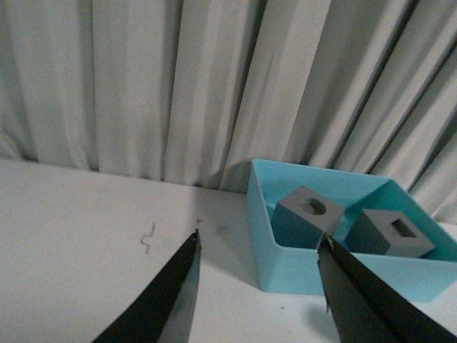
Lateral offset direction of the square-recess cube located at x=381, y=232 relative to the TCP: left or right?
right
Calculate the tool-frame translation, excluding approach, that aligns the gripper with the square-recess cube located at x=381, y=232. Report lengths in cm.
24.2 centimetres right, 24.3 centimetres down
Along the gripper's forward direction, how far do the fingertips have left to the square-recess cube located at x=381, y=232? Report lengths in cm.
27.7 centimetres
